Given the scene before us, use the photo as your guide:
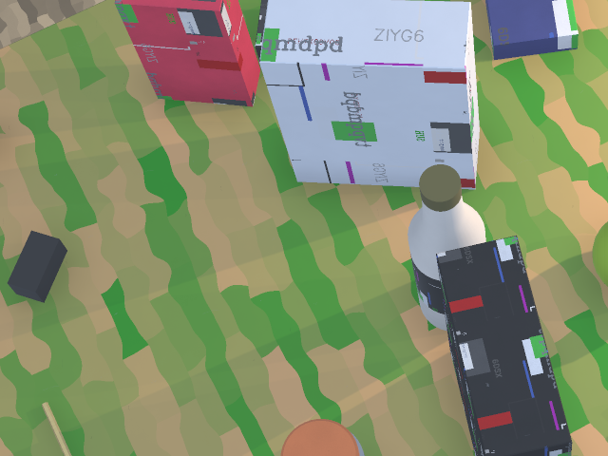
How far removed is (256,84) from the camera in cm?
144.9

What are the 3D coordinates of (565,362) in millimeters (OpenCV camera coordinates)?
(217, 112, 1307)

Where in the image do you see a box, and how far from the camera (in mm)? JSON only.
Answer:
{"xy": [373, 88], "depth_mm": 1230}

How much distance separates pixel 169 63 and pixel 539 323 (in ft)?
1.506

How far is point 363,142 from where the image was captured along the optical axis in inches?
51.95

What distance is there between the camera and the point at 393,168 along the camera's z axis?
53.50 inches

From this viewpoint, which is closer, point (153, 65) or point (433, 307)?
point (433, 307)

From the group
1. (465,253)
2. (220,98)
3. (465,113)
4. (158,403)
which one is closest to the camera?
(465,253)

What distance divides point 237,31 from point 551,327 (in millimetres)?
368

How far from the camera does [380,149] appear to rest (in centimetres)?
132.8

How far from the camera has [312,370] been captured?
4.374 ft

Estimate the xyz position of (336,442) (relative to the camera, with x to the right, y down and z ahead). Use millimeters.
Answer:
(24, 157, 1153)

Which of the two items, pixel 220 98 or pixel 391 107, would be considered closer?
pixel 391 107

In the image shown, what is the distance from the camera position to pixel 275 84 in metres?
1.241

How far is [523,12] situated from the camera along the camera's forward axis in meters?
1.414

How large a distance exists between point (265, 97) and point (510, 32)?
0.755ft

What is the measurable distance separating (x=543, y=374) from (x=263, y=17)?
0.510 metres

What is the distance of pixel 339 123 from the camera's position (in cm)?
129.2
